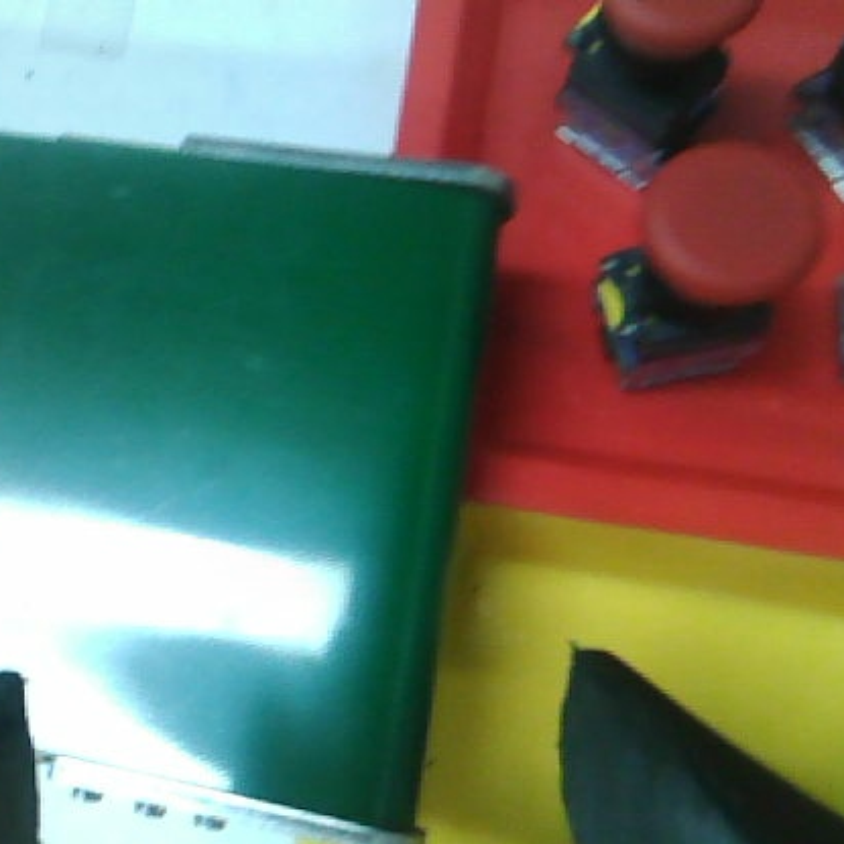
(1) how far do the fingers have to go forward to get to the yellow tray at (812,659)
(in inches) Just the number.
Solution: 5.4
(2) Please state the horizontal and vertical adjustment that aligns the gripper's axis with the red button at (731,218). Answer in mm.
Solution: 91 right, 44 up
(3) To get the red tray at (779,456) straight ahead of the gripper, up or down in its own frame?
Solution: down
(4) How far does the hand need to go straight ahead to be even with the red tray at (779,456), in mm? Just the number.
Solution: 162
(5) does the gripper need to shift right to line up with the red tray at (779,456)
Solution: yes
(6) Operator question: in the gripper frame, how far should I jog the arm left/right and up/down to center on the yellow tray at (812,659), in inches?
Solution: 5.3 right, 2.8 down
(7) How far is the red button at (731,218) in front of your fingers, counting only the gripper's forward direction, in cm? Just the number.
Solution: 12.5
